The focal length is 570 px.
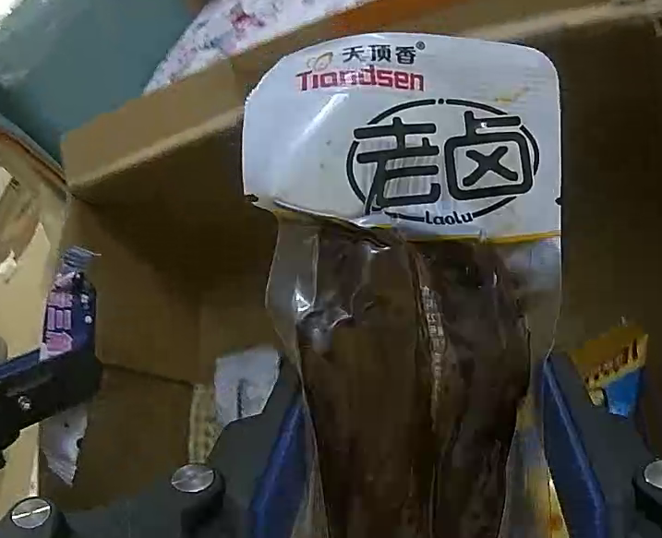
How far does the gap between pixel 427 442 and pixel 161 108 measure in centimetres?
29.1

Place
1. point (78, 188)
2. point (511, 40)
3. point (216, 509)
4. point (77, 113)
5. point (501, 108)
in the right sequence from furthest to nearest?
point (77, 113) > point (78, 188) > point (511, 40) > point (501, 108) > point (216, 509)

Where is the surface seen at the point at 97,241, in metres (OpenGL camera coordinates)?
(-0.121, 0.012, -0.275)

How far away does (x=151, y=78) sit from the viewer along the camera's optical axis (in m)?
0.703

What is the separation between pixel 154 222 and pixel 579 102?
0.705 ft

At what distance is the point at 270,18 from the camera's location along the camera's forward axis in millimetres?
621

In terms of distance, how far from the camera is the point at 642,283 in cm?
19.8

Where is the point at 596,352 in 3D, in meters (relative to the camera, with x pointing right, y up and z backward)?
(0.085, -0.028, -0.170)

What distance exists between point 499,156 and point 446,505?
6.7 centimetres

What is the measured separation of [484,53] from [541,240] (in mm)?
38

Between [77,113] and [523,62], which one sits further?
[77,113]

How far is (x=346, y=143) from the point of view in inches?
3.98

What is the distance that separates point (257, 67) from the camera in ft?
1.269

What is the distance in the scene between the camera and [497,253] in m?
0.106

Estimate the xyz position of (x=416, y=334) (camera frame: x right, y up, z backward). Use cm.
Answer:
(1.5, -1.2, -10.2)

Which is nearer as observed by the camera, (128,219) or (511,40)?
(511,40)

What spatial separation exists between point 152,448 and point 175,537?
23.5cm

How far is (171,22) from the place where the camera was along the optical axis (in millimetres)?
757

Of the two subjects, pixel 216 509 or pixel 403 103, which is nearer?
pixel 216 509

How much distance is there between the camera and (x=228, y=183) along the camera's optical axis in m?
0.249

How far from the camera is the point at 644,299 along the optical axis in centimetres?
19.6

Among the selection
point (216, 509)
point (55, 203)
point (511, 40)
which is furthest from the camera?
point (55, 203)

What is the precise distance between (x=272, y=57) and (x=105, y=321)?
0.704ft
